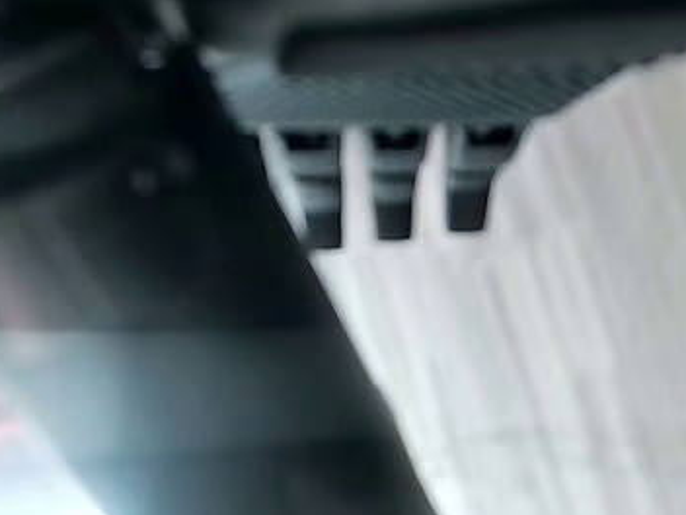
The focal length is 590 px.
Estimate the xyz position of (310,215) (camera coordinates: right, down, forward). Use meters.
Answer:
(-0.009, -0.012, 0.170)

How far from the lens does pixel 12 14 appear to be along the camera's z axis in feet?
0.211

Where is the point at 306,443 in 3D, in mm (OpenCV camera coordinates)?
(-5, 24, 78)

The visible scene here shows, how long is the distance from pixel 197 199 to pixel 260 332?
1.8 cm

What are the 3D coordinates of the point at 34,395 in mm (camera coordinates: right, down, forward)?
(-36, 16, 72)

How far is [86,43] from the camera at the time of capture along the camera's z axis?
2.54 inches

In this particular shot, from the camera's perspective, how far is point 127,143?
0.217 ft

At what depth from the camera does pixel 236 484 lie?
77mm

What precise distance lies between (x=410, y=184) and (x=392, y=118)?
0.247 feet

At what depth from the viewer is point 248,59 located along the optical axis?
0.070 m

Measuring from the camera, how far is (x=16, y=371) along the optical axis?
7.1cm

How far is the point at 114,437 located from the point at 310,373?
2.4 cm

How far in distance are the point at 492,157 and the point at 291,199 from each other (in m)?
0.055

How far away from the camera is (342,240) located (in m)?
0.187

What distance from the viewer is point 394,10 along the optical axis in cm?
6.2

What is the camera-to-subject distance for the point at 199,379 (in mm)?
73

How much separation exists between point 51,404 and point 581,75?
0.076m
